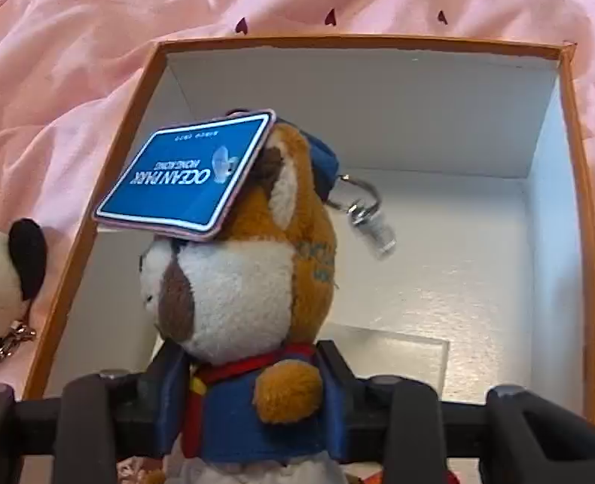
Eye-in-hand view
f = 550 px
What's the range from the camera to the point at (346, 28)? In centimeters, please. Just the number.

43.9

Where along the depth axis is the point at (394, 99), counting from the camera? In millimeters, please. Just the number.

302

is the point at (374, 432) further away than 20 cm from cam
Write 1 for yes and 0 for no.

0

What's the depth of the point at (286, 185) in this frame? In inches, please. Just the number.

4.9

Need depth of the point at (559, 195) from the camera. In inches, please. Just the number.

10.0

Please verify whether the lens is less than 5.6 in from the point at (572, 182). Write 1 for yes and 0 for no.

0

